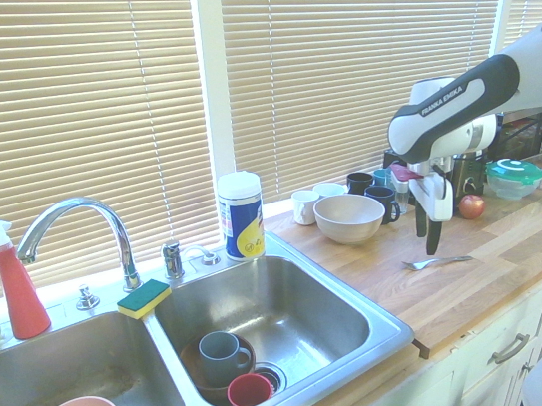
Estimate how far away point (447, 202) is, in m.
0.716
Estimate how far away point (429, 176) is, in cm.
75.4
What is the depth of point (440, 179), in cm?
71.3
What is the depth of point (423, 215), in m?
0.874
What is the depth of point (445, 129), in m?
0.567
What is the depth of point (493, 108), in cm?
50.3
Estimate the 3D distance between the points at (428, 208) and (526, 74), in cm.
33.2
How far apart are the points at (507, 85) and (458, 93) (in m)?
0.066
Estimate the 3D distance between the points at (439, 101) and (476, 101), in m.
0.062
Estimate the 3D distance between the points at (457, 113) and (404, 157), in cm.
13.2
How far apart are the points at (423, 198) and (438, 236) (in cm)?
8.4
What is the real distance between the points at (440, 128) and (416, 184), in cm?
28.4
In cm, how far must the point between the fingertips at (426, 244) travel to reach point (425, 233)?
4.1
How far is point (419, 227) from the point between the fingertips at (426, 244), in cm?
4.6
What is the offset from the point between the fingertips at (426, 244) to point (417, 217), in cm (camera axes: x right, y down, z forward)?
-1.0, -5.7, 2.3
